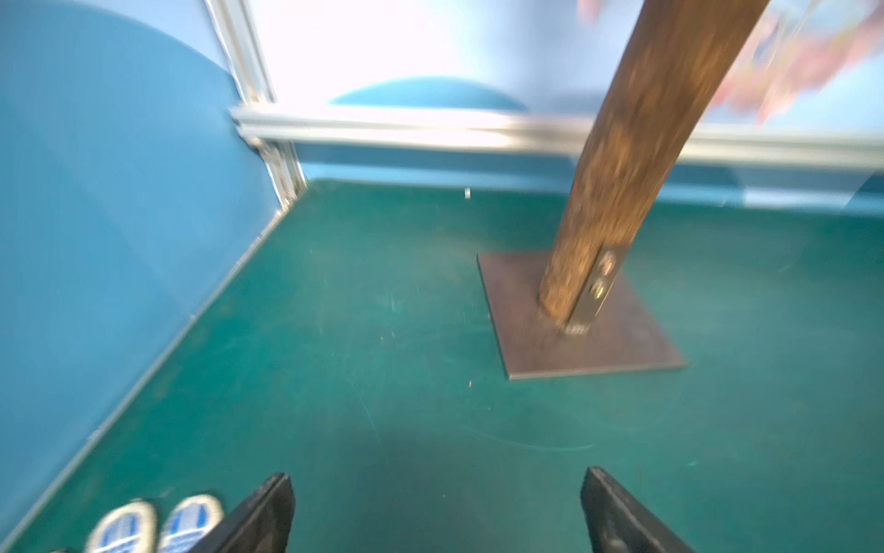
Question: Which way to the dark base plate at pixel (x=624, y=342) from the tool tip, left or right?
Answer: Right

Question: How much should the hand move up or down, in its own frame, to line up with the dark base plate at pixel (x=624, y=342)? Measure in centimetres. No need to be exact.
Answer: Down by 5 cm

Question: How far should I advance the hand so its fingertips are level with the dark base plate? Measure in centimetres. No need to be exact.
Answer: ~14 cm

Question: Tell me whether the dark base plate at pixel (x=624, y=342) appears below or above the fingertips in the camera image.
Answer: Above

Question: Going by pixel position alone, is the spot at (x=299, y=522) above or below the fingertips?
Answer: Below

